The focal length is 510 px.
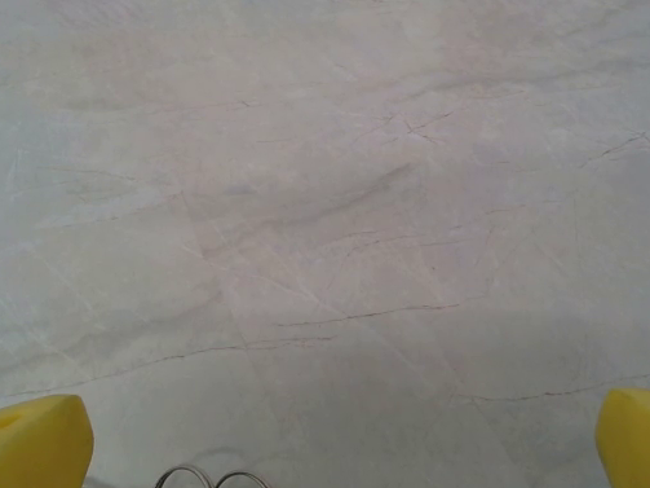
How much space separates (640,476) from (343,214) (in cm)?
14.3

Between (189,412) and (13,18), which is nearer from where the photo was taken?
(189,412)

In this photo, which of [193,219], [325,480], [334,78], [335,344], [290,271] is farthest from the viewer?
[334,78]

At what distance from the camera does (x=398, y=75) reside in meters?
0.261

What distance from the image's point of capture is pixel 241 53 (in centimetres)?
29.0

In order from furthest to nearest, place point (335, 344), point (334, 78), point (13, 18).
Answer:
1. point (13, 18)
2. point (334, 78)
3. point (335, 344)

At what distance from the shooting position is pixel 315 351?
0.572 feet

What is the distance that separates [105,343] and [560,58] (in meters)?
0.248

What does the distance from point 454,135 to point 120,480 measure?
0.186 meters

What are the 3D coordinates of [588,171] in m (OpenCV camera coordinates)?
(0.109, -0.030, 0.206)

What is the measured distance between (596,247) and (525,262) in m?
0.027

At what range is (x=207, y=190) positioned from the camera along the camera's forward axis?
0.744 ft

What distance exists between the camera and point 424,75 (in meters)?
0.258

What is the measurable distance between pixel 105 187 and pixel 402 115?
0.144 metres

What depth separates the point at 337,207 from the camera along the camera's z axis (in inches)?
8.32

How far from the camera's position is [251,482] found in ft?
0.499

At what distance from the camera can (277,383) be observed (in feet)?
0.555

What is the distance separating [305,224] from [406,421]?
87mm

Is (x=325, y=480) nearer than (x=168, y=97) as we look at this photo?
Yes

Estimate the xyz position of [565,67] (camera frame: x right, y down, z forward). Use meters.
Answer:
(0.120, -0.088, 0.248)

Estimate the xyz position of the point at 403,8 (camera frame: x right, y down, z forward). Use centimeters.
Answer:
(4.7, -14.1, 29.9)

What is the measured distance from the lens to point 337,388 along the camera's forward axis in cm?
16.5
